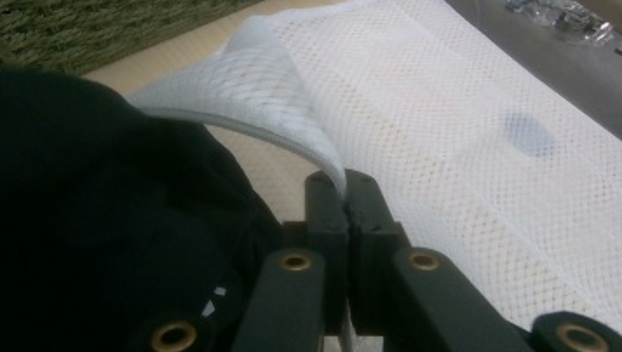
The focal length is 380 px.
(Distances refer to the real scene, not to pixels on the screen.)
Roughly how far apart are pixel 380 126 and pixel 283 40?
0.11 m

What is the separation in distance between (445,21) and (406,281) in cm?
39.1

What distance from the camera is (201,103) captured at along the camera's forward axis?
119 millimetres

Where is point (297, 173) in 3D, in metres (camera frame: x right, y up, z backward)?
(-0.009, 0.002, -0.255)

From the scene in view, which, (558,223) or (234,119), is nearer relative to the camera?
(234,119)

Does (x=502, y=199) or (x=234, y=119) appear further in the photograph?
(x=502, y=199)

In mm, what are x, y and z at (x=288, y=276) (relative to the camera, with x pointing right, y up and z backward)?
(-4, -18, -68)

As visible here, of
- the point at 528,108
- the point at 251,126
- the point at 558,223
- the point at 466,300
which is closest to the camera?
the point at 466,300

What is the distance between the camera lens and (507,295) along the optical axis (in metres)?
0.24

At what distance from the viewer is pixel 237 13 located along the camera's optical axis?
1.107 feet

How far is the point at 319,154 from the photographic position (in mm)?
106

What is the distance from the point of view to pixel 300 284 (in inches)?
2.56

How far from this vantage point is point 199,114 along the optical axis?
11.8 cm

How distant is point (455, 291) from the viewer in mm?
63

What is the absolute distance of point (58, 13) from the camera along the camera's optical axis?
22.7cm

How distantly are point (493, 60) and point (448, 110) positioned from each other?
0.10 meters

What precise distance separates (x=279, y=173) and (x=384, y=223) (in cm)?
17.2

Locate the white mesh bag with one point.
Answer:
(493,112)
